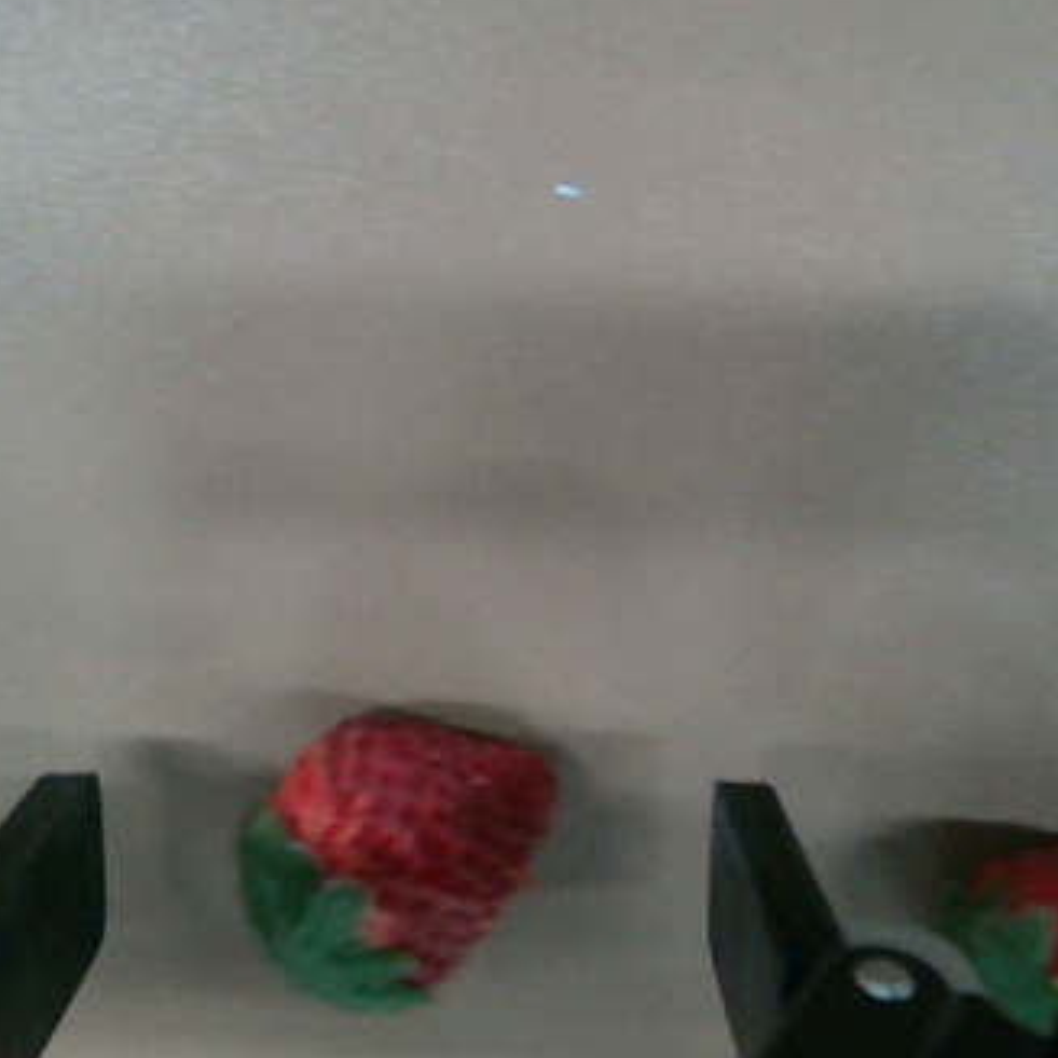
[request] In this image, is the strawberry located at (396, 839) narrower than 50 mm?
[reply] yes
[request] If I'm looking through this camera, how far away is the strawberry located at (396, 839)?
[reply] 13.7 cm
